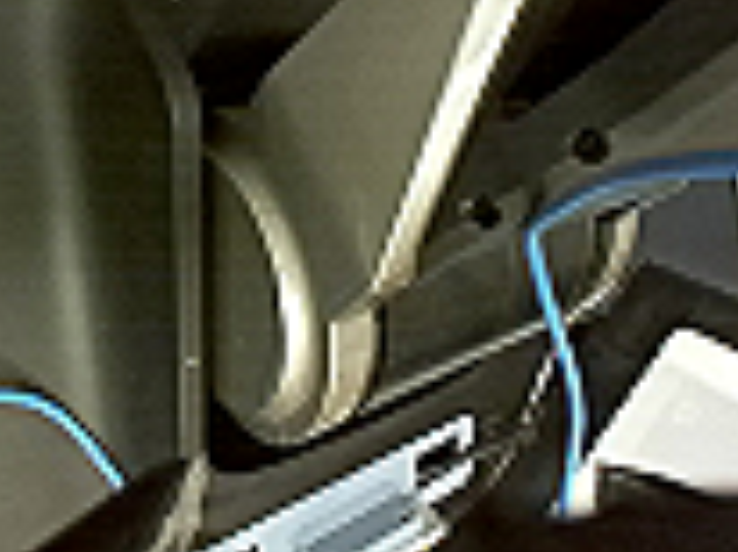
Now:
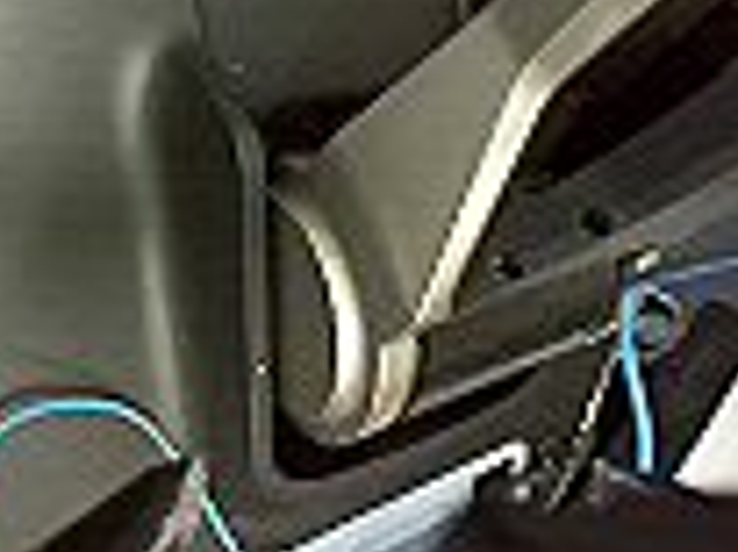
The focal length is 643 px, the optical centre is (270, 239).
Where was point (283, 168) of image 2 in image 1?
[216, 119]
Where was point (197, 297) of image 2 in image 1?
[119, 270]
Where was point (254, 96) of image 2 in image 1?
[185, 34]
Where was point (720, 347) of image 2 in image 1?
[651, 311]
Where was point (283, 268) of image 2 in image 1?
[220, 241]
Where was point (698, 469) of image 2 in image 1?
[626, 426]
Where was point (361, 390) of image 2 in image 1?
[310, 386]
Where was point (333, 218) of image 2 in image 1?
[281, 182]
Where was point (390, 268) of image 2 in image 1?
[348, 245]
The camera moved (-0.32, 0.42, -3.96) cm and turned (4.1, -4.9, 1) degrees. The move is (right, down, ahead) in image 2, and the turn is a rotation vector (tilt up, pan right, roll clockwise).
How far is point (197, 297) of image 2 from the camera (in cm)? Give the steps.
In image 1: (119, 270)
Lens distortion: small
Corrected for the turn = (119, 270) rotated by (-4.1, 4.9, -1) degrees = (176, 318)
Parallax in x = 176 − 197 = -21 px
Pixels from centre = 176 − 270 = -94 px
Depth = (focal length × move right − pixels from centre × move ahead) / parallax = (643 × (-0.32) − (-94) × (-3.96)) / (-21) = (-205.76 − 372.24) / (-21) = -578 / (-21) = 27.5 cm
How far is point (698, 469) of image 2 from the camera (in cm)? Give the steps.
In image 1: (626, 426)
Lens distortion: small
Corrected for the turn = (626, 426) rotated by (-4.1, 4.9, -1) degrees = (716, 482)
Parallax in x = 716 − 698 = 18 px
Pixels from centre = 716 − 270 = 446 px
Depth = (focal length × move right − pixels from centre × move ahead) / parallax = (643 × (-0.32) − 446 × (-3.96)) / 18 = (-205.76 − (-1766.16)) / 18 = 1560.4 / 18 = 86.7 cm
